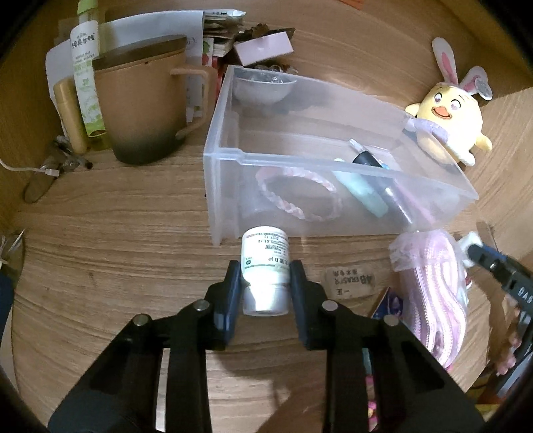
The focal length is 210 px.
which way does the pink box at [252, 51] need to move to get to the brown mug? left or right?
=> Left.
For the brown mug, the stationary target, which direction must the white pill bottle be moved horizontally in the image?
=> Left.
As seen in the frame, should the white pill bottle be carried up or down to reach the pink box at [252, 51]?
=> Up.
In the image, going from the white pill bottle to the brown mug, is the direction up or down?
=> Up.
What is the depth of the pink box at [252, 51] relative to the white pill bottle, as seen from the camera: farther or closer?
=> Farther.
If the gripper fingers can only open to 5.9 centimeters, is the white pill bottle too wide to fit between them? Reply YES or NO.
=> NO.
